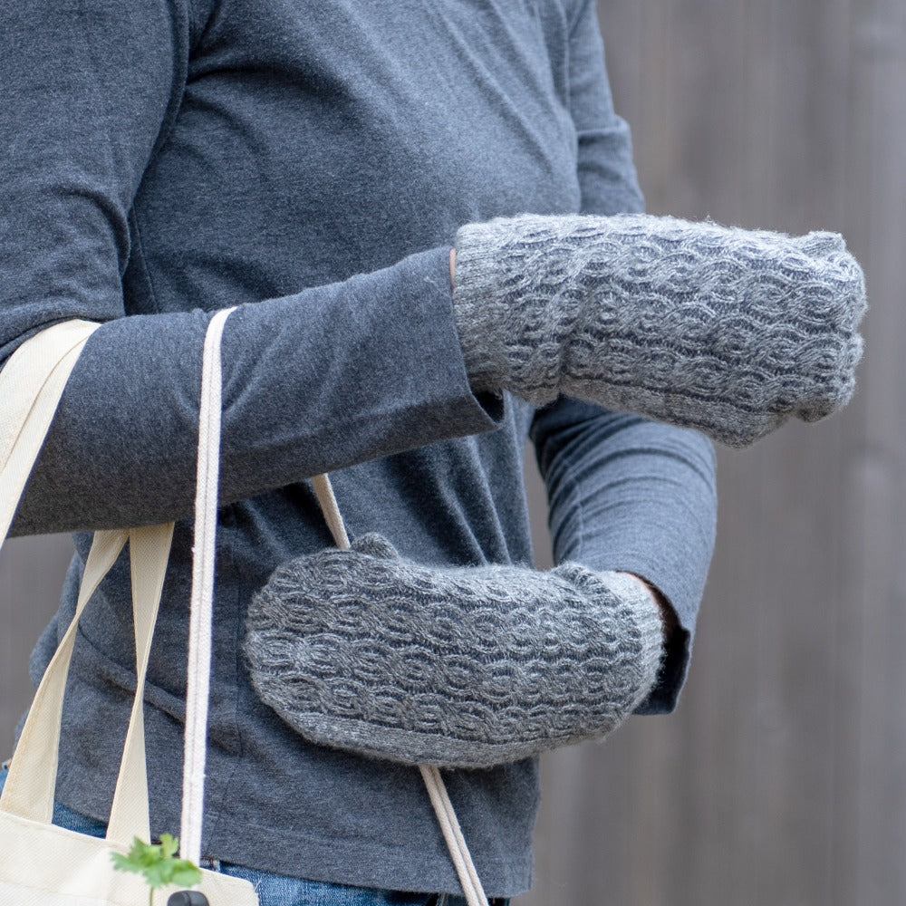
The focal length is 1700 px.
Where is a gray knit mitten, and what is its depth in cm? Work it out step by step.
Position in the image: (448, 654)
Opposite edges: (245, 647), (658, 661)
Apparent size = √((658 - 245)² + (661 - 647)²) = 413 px
Physical size ≈ 23.7 cm
Depth = focal length · physical size / apparent size = 1700 · 23.7 / 413 = 97.6 cm
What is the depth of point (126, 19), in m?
0.922
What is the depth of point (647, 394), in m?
0.919
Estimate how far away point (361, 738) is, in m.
0.963
